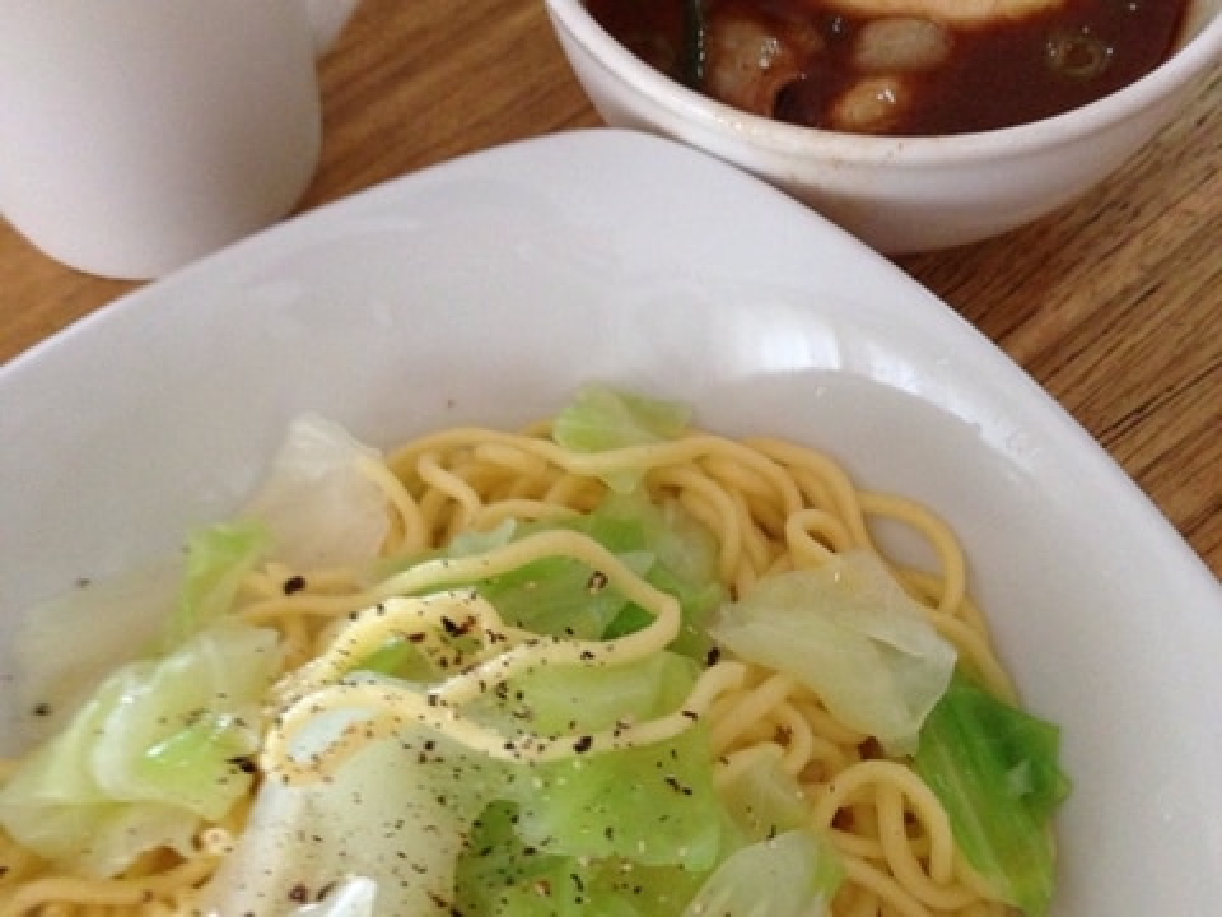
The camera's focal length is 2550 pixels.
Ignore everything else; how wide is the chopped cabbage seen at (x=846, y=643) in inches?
1.0 in
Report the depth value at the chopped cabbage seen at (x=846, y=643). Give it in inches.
17.4 in
